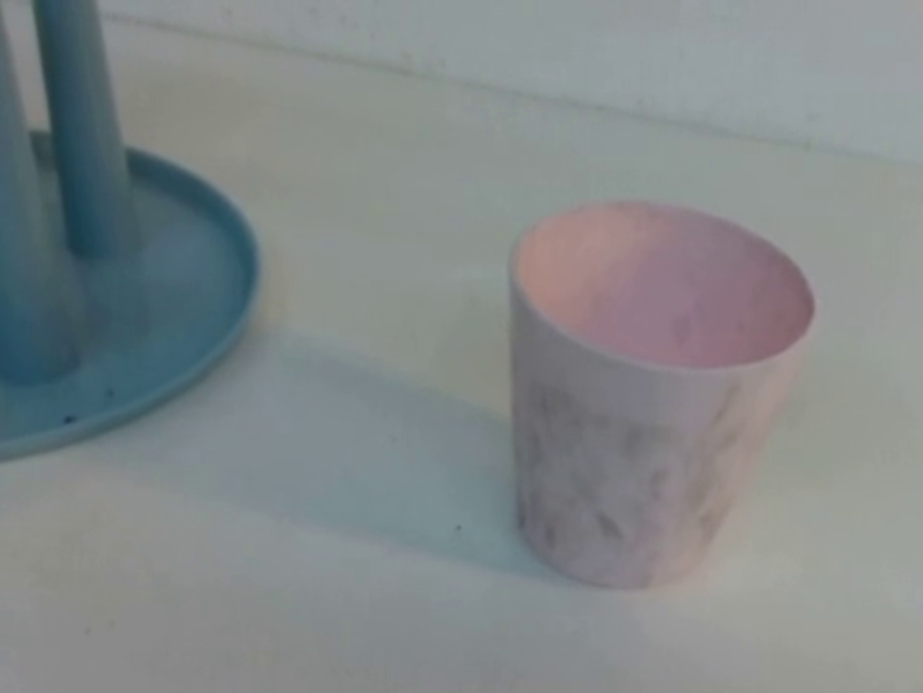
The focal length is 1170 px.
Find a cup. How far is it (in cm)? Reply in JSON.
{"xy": [656, 397], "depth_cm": 26.3}
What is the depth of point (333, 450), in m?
0.352
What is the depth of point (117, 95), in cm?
48.0
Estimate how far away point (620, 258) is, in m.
0.309
